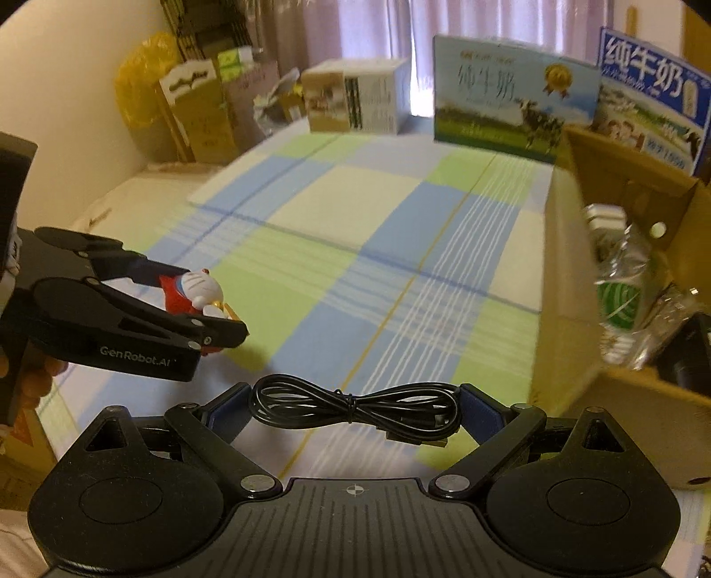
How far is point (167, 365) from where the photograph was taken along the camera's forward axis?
0.423ft

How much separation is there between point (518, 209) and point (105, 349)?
17.54 inches

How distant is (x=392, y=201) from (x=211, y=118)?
0.993 m

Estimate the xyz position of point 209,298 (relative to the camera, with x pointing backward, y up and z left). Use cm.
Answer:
(-20.8, 0.6, 9.7)

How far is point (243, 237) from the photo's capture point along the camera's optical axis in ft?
1.319

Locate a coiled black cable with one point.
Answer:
(355, 407)

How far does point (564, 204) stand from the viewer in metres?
0.240

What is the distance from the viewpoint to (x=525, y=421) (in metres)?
0.079

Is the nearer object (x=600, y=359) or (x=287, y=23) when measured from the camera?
(x=600, y=359)

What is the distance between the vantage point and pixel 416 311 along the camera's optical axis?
0.302m

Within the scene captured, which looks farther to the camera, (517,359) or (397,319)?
(397,319)

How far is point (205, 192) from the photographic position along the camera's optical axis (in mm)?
500

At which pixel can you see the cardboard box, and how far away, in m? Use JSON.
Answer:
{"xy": [573, 284], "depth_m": 0.176}

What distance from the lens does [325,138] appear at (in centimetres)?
57.2

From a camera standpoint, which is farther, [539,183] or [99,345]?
[539,183]

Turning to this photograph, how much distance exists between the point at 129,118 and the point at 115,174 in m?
0.298

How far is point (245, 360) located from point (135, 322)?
0.164 metres

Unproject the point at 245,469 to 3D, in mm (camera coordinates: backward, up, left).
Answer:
(-61, -34, 23)

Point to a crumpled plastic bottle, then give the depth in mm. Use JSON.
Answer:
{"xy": [627, 303], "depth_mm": 236}

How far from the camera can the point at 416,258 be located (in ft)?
1.132
